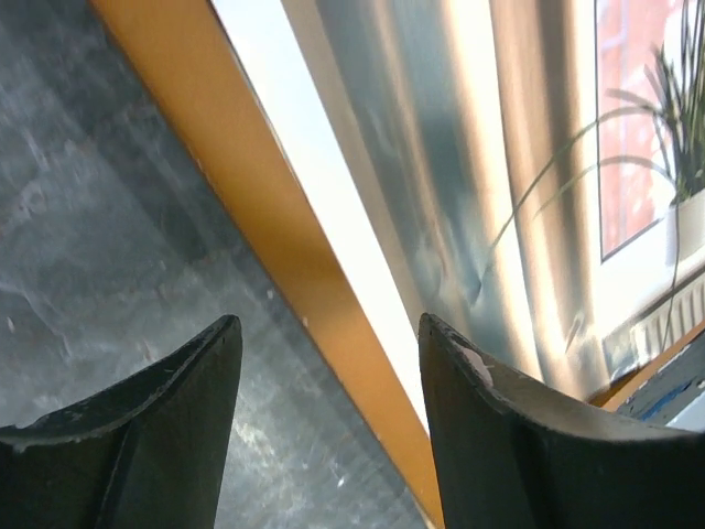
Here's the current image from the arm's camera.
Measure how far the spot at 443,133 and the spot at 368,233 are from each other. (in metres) 0.044 m.
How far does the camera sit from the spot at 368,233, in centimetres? 17.4 cm.
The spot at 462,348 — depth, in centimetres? 11.3 cm.
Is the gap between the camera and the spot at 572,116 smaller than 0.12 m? No.
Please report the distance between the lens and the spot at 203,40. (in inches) 4.7 in.
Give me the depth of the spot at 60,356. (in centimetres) 14.0 cm.
